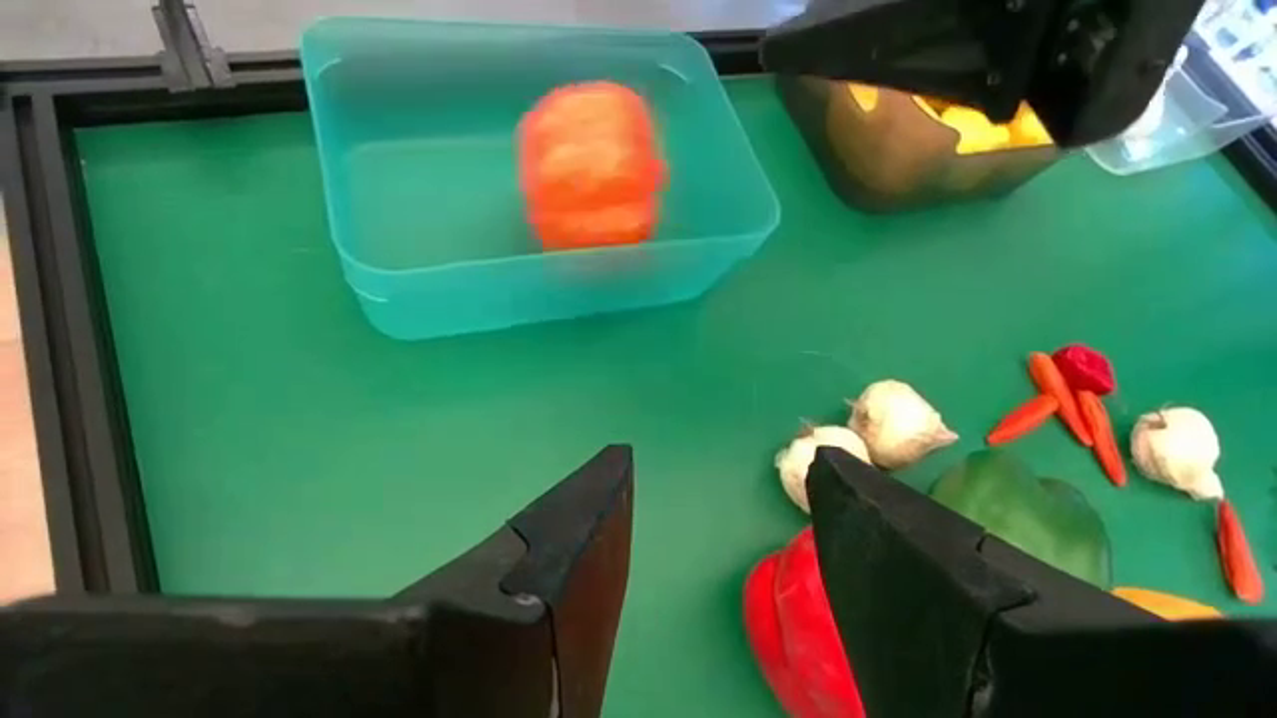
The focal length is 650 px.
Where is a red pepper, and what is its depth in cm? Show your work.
Pixel: (1084, 365)
Endpoints: (1071, 346), (1103, 394)
Apparent size = sqrt((1103 - 1071)^2 + (394 - 346)^2) = 58 px
Real size ≈ 3.3 cm
Depth = focal length * real size / apparent size = 650 * 3.3 / 58 = 37.0 cm
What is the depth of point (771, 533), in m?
0.294
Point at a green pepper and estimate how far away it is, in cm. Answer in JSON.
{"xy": [1030, 509], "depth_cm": 26.2}
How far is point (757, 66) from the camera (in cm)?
43.1
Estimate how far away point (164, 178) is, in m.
0.281
